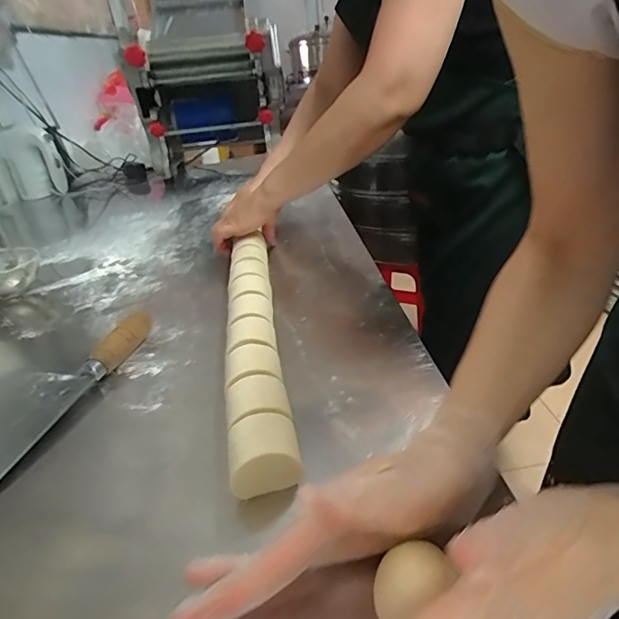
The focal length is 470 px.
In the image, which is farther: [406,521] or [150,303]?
[150,303]

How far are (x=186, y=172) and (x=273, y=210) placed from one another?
830mm

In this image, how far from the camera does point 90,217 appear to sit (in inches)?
50.81

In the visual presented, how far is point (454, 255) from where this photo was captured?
0.828 m

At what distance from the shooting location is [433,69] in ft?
1.926

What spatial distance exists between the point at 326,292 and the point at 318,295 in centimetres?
1.2

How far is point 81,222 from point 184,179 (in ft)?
1.048

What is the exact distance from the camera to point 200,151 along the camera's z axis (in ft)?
4.869

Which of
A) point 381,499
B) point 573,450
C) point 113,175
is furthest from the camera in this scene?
point 113,175

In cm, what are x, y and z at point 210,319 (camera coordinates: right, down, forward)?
(-12.3, 1.2, 59.1)

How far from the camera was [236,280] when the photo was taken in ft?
1.949

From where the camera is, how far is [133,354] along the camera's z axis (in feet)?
1.745

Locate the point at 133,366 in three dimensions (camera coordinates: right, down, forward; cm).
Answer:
(-19.1, 6.2, 51.5)

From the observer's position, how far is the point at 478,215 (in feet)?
2.565

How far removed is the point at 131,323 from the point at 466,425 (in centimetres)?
39.6

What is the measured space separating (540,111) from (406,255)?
115.2cm

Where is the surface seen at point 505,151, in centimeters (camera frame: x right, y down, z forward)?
(31.5, -25.3, 74.1)

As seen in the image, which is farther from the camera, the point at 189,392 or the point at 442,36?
the point at 442,36

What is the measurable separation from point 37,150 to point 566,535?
4.536ft

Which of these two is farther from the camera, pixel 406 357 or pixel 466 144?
pixel 466 144

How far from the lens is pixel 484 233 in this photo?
78.5cm

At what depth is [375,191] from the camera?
1.357 m

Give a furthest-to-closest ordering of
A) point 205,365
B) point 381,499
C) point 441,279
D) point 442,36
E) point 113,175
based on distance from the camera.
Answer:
point 113,175 → point 441,279 → point 442,36 → point 205,365 → point 381,499
